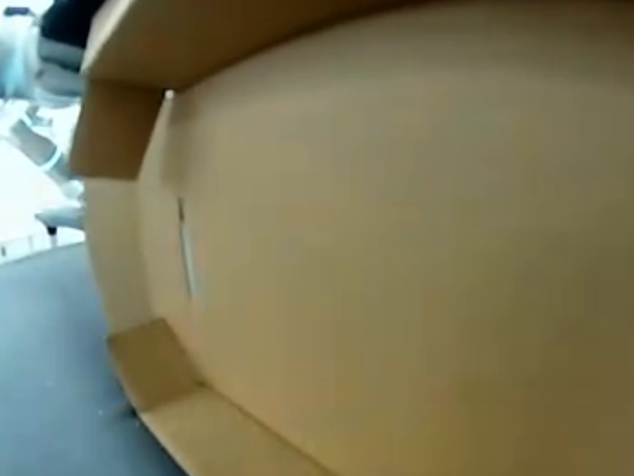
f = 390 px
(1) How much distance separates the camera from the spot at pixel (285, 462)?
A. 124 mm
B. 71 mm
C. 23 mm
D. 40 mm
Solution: A
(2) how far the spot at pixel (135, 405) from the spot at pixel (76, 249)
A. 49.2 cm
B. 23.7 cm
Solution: A
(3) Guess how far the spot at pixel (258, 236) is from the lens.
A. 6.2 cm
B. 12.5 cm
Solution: B
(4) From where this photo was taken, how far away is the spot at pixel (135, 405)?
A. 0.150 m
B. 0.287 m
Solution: A
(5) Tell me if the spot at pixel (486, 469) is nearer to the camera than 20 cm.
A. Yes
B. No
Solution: A
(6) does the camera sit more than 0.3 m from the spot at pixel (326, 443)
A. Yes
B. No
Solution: B
